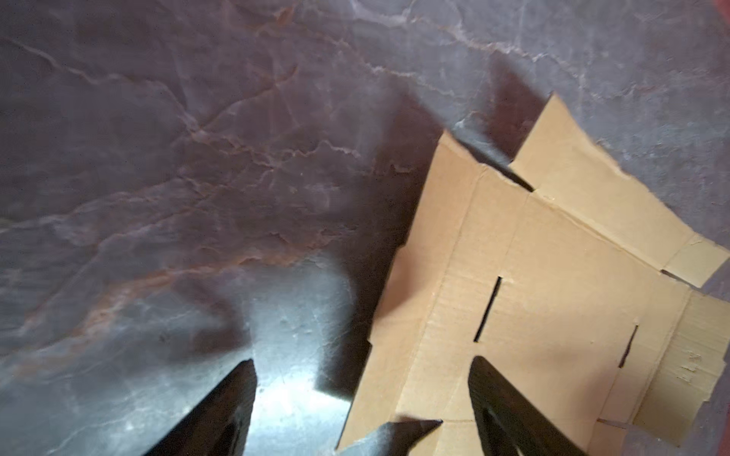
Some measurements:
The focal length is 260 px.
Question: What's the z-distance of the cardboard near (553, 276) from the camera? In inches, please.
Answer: 6.8 inches.

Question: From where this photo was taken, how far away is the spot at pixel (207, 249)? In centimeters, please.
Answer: 9.8 centimeters.

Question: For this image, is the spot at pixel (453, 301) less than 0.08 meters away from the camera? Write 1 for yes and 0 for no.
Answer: 0

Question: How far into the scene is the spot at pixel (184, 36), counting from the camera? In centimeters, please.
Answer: 8.8 centimeters.

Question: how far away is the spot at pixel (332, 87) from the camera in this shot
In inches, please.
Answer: 4.3 inches.

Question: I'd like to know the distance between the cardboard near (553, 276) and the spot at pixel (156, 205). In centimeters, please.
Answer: 22.2 centimeters.

